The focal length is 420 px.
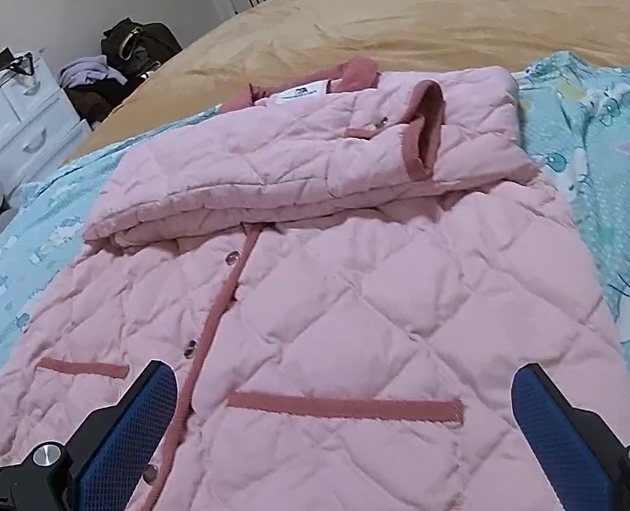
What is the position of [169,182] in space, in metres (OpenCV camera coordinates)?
(-0.152, -0.075, 0.409)

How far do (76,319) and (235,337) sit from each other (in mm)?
210

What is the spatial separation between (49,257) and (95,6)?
7.601 feet

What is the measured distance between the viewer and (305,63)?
74.7 centimetres

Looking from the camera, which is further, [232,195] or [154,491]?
[232,195]

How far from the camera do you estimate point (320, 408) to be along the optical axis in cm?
22.2

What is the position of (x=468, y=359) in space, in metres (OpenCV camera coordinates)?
(0.083, 0.057, 0.210)

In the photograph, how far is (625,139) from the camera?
12.69 inches

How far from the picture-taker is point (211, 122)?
482 millimetres

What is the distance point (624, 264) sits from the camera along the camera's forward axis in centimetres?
23.5

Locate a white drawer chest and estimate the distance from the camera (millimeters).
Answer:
(8, 125), 1314 millimeters

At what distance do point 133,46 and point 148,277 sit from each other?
226.1 centimetres

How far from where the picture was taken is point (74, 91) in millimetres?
1629

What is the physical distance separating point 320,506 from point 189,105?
2.712ft

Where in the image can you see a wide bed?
(415, 5)

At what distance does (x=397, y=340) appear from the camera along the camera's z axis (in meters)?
0.238

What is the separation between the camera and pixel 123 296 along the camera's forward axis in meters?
0.379

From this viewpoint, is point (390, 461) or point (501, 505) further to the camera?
point (390, 461)

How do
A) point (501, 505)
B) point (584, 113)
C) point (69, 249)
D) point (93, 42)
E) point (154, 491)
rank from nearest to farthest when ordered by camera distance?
point (501, 505)
point (154, 491)
point (584, 113)
point (69, 249)
point (93, 42)
